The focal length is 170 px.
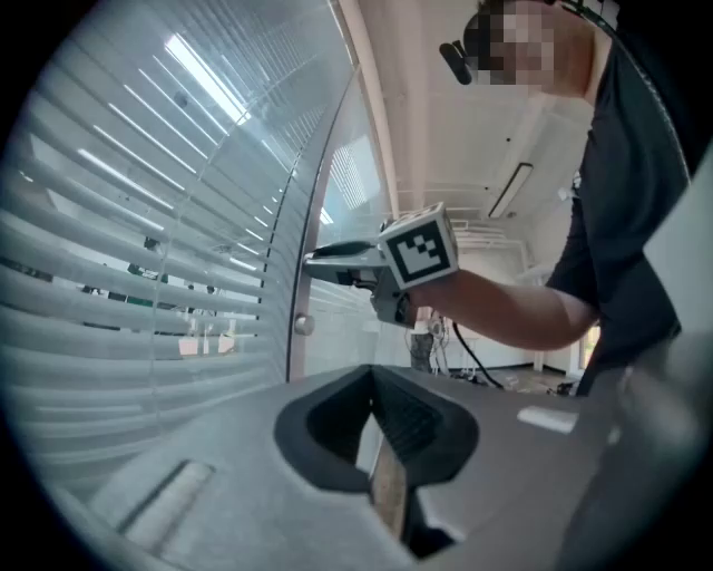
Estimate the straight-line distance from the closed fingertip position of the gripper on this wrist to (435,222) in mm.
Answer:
132

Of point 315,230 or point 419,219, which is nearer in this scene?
point 419,219

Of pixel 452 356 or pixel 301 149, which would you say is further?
pixel 452 356

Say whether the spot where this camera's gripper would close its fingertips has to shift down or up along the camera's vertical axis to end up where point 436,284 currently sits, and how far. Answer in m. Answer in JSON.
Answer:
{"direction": "up", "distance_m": 0.053}

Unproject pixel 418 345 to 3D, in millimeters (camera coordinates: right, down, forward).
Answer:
(732, 767, 1985)

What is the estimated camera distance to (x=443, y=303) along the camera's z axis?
0.202 m

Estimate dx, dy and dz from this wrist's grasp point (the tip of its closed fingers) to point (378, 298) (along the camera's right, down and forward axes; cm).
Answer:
(1.5, -3.6, 9.8)

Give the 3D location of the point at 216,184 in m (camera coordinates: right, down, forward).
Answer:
(-0.148, -0.103, 0.127)

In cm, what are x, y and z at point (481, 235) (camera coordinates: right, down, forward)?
(245.8, -97.9, 289.9)

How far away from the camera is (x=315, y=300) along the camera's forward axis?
1.066 ft

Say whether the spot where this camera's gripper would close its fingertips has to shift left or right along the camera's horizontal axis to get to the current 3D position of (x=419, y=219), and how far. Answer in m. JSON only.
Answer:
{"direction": "right", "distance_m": 0.048}

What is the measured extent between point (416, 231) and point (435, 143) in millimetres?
2708

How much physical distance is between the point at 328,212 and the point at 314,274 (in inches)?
8.27

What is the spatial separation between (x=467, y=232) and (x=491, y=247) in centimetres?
72.3

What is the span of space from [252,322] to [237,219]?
0.123m

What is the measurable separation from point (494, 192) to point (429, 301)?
357.1cm

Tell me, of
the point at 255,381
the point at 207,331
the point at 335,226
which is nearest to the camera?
the point at 207,331

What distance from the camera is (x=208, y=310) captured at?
0.427ft

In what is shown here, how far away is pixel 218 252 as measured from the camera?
14.1cm

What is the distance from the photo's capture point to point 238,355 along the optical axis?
158mm

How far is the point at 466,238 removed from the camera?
2.949 m

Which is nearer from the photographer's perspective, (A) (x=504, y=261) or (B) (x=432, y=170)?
(B) (x=432, y=170)

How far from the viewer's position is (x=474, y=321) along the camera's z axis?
0.191 meters

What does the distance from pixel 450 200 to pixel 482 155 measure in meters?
1.057

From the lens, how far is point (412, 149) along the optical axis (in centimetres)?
199.3

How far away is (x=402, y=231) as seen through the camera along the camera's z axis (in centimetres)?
15.4

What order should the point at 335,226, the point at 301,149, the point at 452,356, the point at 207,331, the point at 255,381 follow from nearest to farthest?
the point at 207,331, the point at 255,381, the point at 301,149, the point at 335,226, the point at 452,356
